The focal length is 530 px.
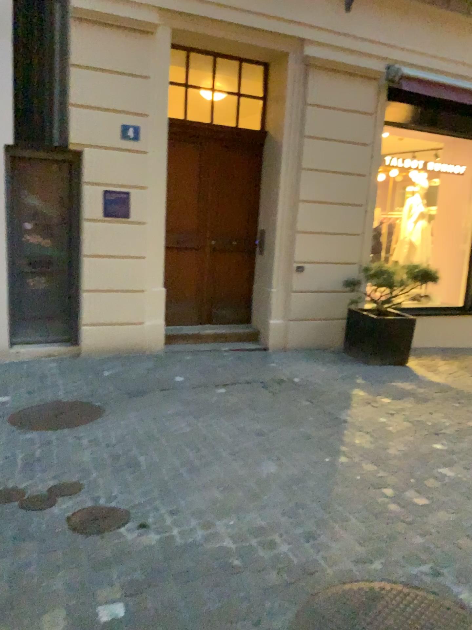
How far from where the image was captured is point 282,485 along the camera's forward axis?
2928mm

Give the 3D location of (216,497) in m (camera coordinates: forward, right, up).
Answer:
(2.76, -0.10, -0.99)

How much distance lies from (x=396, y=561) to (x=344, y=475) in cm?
88

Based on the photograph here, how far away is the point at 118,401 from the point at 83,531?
203cm

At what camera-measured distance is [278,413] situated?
4.21m

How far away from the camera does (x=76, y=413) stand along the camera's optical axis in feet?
13.3

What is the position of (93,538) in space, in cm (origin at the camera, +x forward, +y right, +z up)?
(233, -63, -102)

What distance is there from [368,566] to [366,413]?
2225mm

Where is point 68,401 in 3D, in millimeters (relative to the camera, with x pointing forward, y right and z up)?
(4352, -1375, -769)

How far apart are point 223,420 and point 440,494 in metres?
1.64

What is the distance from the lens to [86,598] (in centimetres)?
193

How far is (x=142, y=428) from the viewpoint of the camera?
377cm

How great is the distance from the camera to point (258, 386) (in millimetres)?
4992

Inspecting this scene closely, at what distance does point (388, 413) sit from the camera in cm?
436

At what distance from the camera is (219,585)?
80.0 inches

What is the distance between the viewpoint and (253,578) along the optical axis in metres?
2.08
